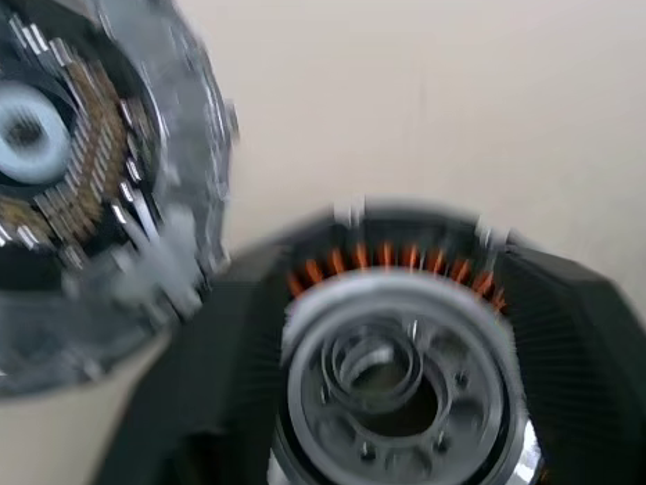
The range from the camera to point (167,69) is 12.3 cm.
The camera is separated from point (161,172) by 12.0 cm.
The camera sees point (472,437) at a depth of 10.6 cm.
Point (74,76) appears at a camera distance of 11.1 cm.
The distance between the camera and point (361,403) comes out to 11.1 cm.
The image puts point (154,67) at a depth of 12.1 cm.
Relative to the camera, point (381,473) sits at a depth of 10.3 cm.
